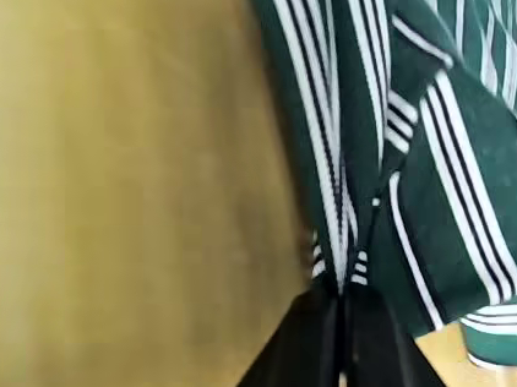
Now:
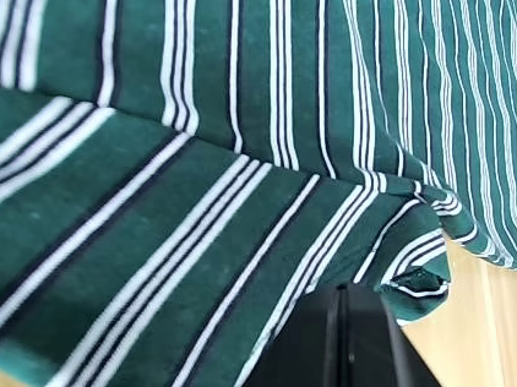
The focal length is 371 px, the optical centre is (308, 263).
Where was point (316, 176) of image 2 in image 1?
moved
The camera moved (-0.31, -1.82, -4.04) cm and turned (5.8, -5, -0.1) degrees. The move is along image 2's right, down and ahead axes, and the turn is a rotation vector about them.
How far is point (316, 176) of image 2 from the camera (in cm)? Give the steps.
Same point in image 1: it moved, so can't triangulate
Estimated depth ≈ 15.5 cm
